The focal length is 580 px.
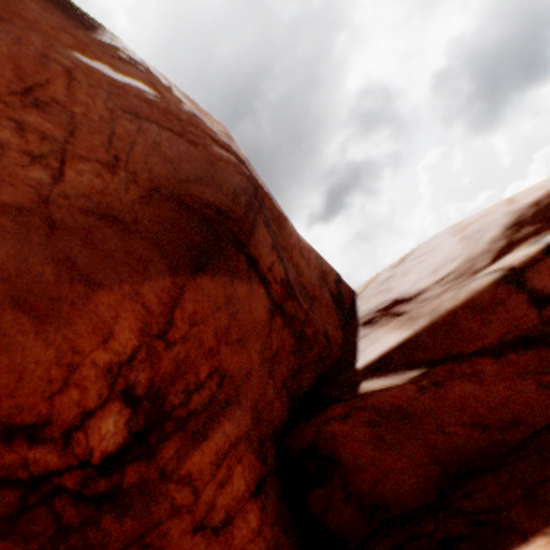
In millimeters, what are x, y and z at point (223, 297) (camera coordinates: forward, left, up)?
(7505, 691, -323)

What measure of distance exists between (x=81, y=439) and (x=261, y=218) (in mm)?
4568

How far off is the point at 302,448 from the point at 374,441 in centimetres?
100

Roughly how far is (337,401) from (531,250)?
370 centimetres

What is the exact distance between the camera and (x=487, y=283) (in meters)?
9.17

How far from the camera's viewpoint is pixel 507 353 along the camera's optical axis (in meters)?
8.21

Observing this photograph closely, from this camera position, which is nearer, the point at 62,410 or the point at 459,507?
the point at 62,410

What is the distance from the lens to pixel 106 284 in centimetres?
639

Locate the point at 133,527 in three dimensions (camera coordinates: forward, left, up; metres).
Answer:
(6.16, 1.64, -2.93)

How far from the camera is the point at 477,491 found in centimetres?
682

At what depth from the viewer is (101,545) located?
237 inches

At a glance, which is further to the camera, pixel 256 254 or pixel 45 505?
pixel 256 254

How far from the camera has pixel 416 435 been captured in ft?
25.1

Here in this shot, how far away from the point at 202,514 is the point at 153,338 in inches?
86.9

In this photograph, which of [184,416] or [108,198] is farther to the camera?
[108,198]

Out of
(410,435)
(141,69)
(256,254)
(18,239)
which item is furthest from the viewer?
(141,69)

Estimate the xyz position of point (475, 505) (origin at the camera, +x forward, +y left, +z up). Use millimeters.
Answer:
(6617, -2313, -2705)

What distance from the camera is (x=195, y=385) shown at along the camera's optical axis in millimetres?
6608

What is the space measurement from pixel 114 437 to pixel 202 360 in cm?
141

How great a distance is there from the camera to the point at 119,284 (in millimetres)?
6507

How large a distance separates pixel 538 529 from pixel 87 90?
7783 millimetres

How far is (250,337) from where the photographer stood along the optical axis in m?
7.95

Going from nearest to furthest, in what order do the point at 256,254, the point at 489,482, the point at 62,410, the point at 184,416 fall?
the point at 62,410, the point at 184,416, the point at 489,482, the point at 256,254
